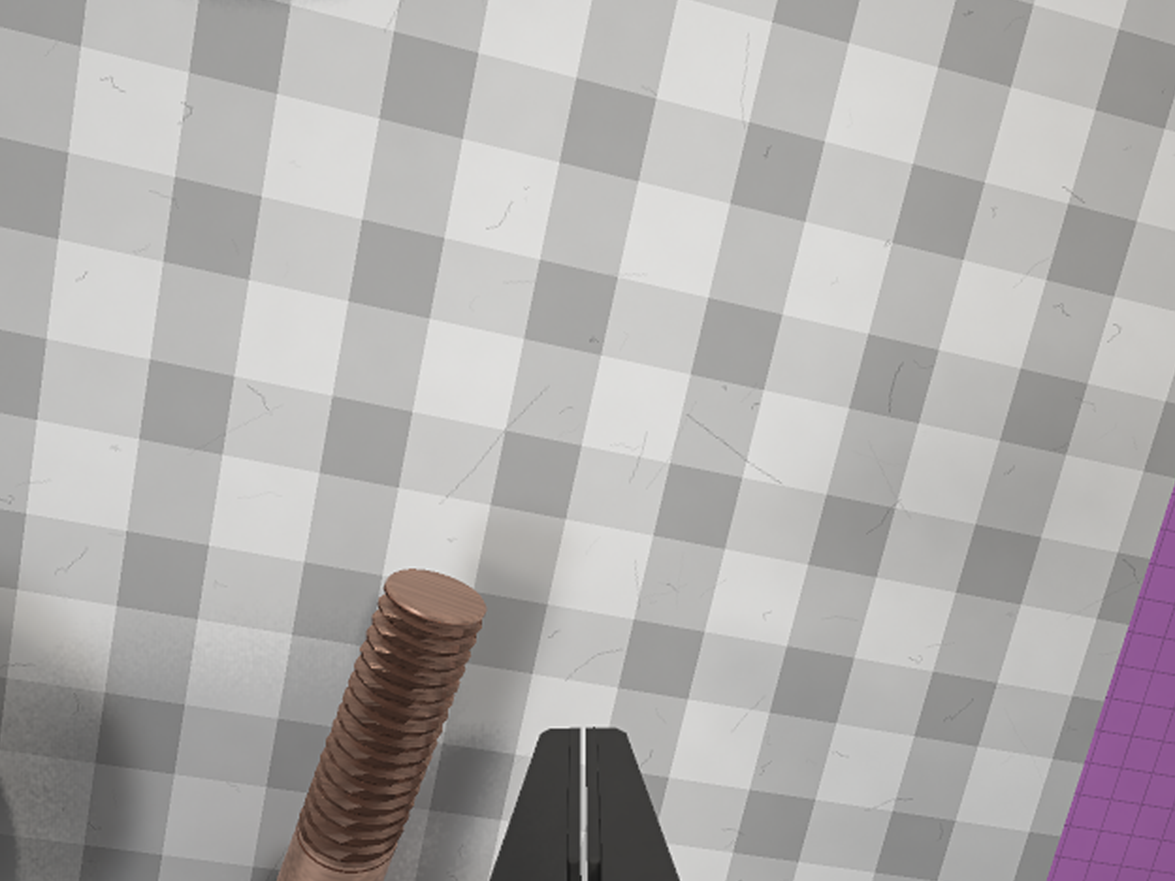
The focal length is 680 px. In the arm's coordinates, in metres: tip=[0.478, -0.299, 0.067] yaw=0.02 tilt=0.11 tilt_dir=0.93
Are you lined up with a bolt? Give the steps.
Bolt: at (368, 767)
Spot straight below the gripper: (564, 585)
Gap right in the picture ≈ -0.037 m
Gap up in the picture ≈ -0.020 m
Picture right, in the arm's axes = (cos(yaw), sin(yaw)) = (cos(0.02), sin(0.02)) = (1.000, 0.020)
Picture up, in the arm's axes = (-sin(yaw), cos(yaw)) = (-0.020, 1.000)
Move = gap right × picture right + gap up × picture up = -0.037 × (1.000, 0.020) + (-0.020) × (-0.020, 1.000) = (-0.037, -0.021) m
New position = tip + move = (0.478, -0.299) + (-0.037, -0.021) = (0.441, -0.320) m
Distance to move = √((-0.037)² + (-0.021)²) = 0.043 m
Lined up (within 0.02 m)? 0.043 ≥ 0.02, so no
